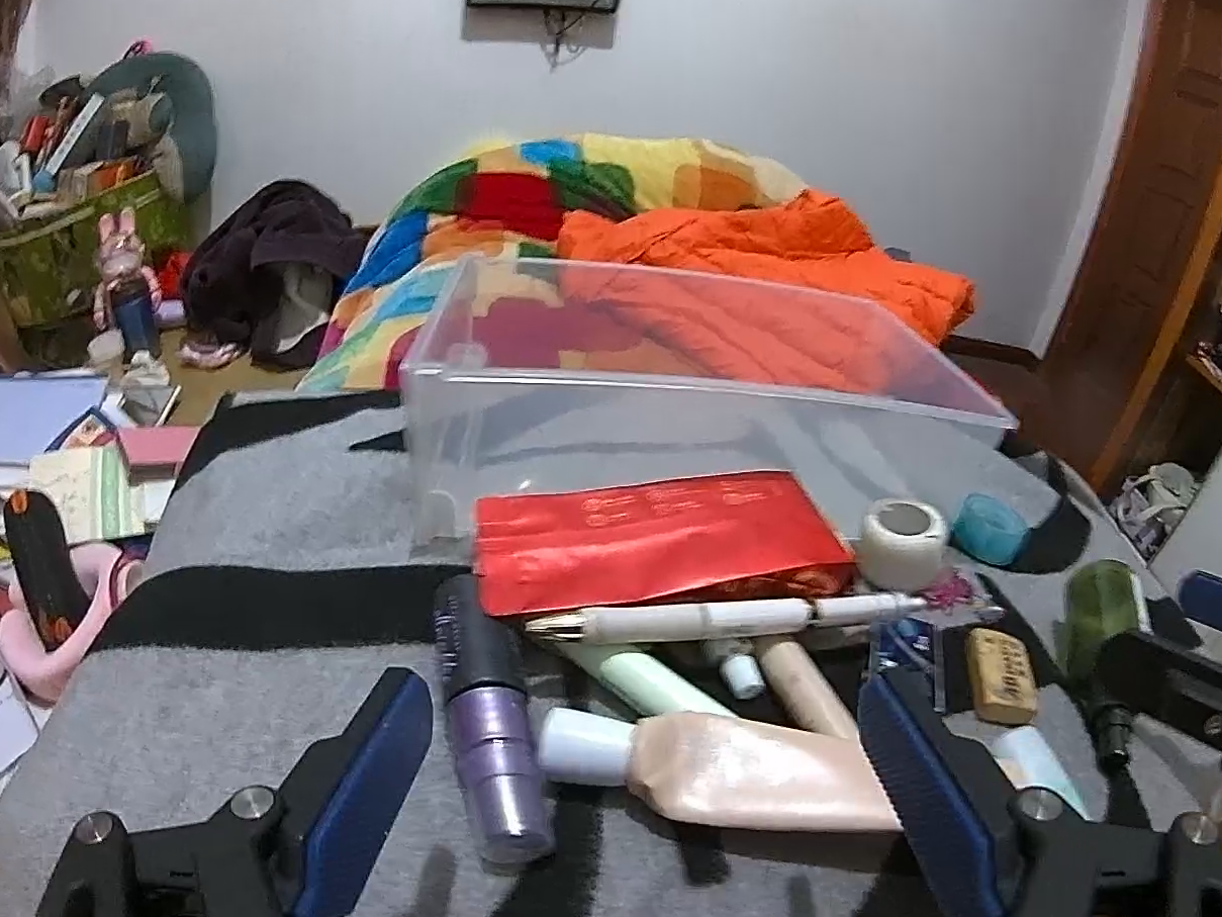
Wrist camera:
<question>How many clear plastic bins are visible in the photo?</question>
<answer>There is one clear plastic bin visible.</answer>
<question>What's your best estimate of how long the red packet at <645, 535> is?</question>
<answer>12.4cm or so.</answer>
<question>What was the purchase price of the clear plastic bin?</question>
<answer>The price of the clear plastic bin cannot be determined from the photo.</answer>
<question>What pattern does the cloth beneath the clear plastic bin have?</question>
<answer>Grey with black stripes</answer>
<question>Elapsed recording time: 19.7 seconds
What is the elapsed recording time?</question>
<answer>The elapsed recording time is 19.7 seconds.</answer>
